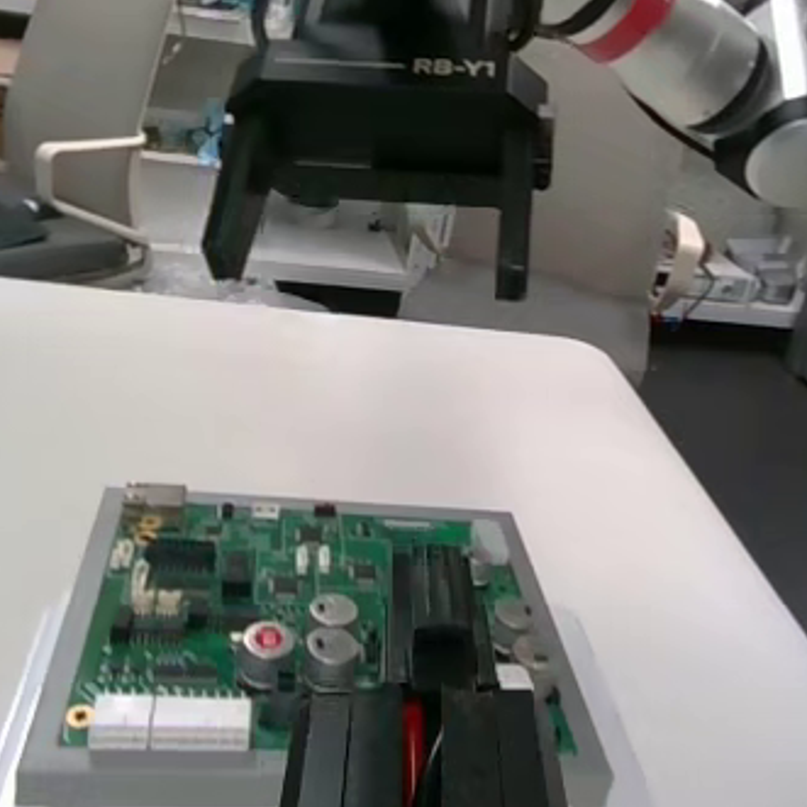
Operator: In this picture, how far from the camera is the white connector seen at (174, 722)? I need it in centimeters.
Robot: 31.0 centimeters
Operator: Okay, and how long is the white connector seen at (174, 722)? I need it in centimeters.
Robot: 3.1 centimeters
